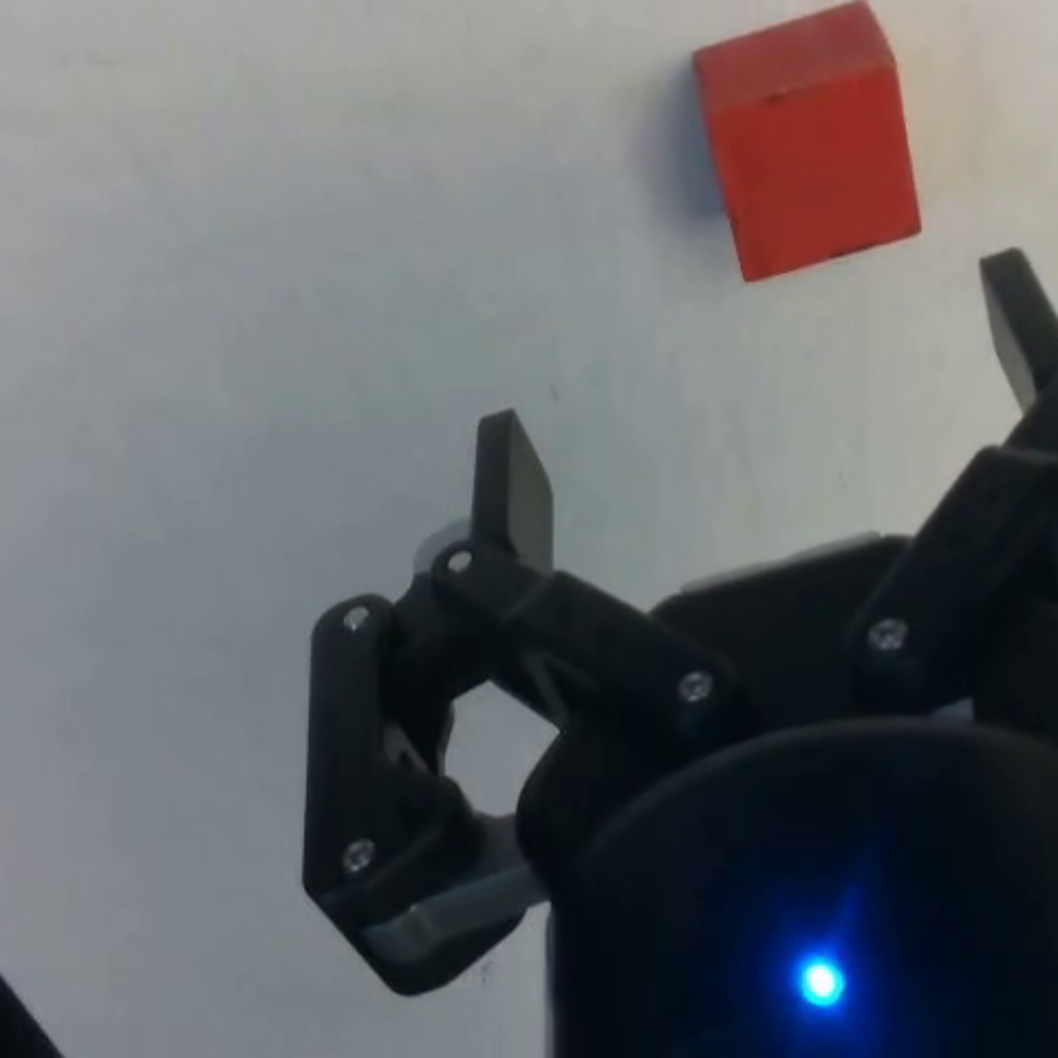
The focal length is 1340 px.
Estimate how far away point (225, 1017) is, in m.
0.65
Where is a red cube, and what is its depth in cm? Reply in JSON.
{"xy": [807, 137], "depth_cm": 33.7}
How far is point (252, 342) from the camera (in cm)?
43.4
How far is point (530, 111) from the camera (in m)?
0.39
